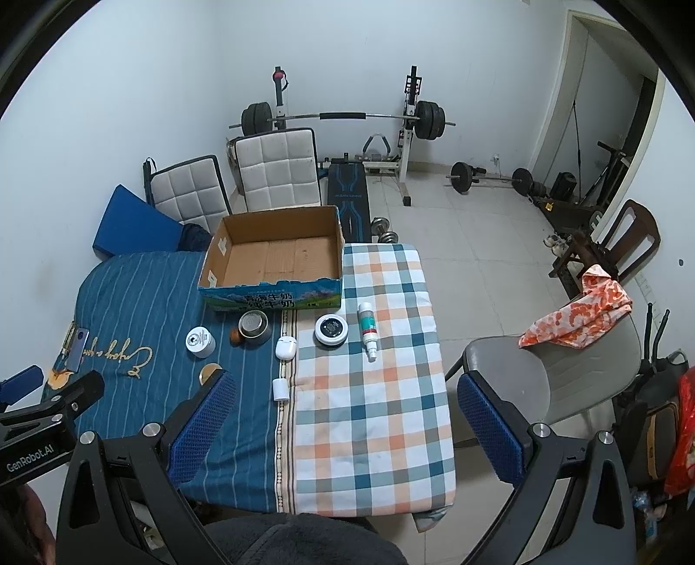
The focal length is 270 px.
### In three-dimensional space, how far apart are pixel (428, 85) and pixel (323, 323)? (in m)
roughly 2.187 meters

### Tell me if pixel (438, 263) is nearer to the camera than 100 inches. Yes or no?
yes

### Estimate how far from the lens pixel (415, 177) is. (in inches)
roughly 89.6 inches

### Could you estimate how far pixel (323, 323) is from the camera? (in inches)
roughly 23.2 inches

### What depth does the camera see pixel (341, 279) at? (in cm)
roughly 55.6 centimeters

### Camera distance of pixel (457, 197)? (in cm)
roughly 211.8 centimeters

